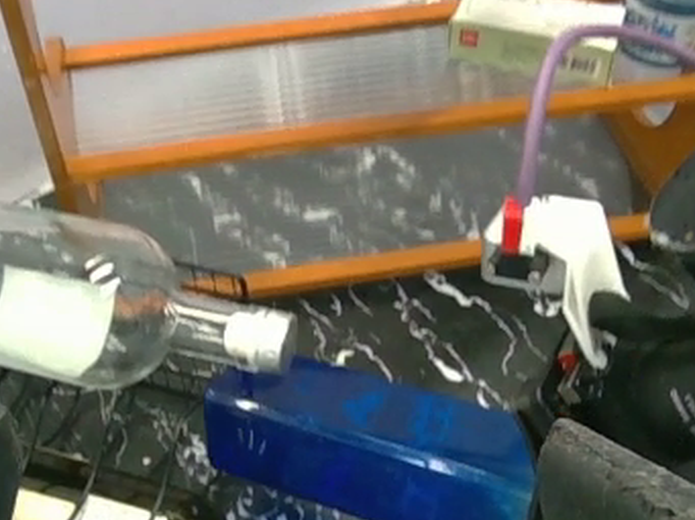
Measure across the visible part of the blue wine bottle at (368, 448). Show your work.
Physical size ≈ 7.3 cm
Opposite edges: (350, 512), (389, 381)
Size in the image = √((389 − 350)² + (512 − 381)²) = 137 px
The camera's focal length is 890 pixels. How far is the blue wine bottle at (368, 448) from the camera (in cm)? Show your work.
Depth = focal length × physical size / size in the image = 890 × 7.3 / 137 = 47.4 cm
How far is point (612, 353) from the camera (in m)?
0.38
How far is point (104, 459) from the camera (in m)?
0.61
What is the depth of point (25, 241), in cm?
49.5
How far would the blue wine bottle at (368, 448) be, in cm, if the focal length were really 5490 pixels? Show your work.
Depth = focal length × physical size / size in the image = 5490 × 7.3 / 137 = 292.5 cm
